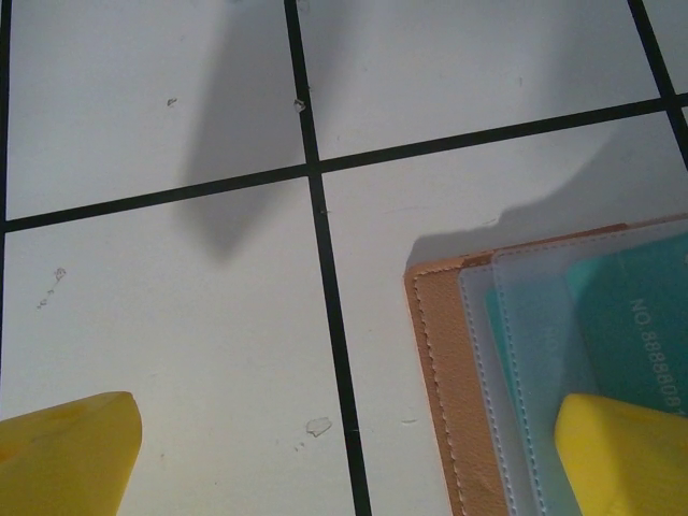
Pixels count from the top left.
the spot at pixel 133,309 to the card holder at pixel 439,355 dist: 0.085 m
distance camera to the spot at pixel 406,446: 0.105 m
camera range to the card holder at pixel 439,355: 0.105 m
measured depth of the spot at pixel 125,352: 0.118 m
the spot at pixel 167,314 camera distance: 0.119 m
